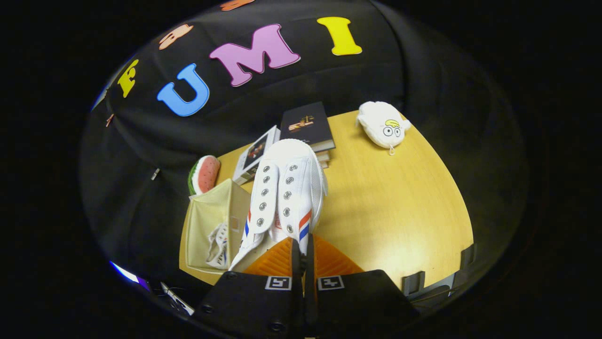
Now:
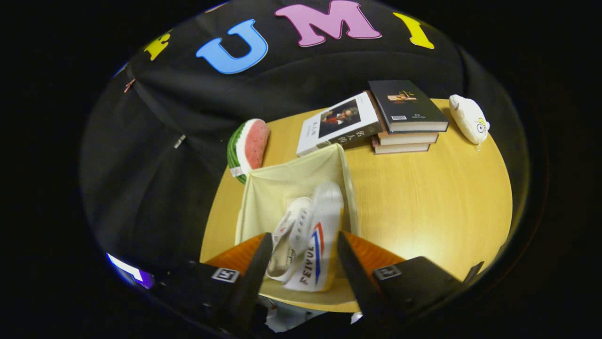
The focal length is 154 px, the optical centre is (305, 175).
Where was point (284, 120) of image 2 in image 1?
[231, 153]
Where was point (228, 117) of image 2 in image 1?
[191, 152]
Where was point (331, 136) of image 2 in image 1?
[248, 168]
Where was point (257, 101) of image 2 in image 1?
[210, 138]
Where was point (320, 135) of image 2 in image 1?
[243, 167]
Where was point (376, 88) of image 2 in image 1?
[287, 118]
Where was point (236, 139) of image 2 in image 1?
[192, 173]
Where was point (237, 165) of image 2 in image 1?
[194, 193]
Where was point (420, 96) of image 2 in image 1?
[319, 118]
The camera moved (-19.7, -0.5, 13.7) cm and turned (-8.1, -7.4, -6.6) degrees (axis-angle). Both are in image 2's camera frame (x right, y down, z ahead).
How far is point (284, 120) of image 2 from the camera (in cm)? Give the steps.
Match in image 1: (231, 153)
Lens distortion: too large to triangulate
Estimated depth ≈ 69.2 cm
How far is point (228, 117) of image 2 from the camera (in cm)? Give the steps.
Match in image 1: (191, 152)
Lens distortion: too large to triangulate
Estimated depth ≈ 74.7 cm
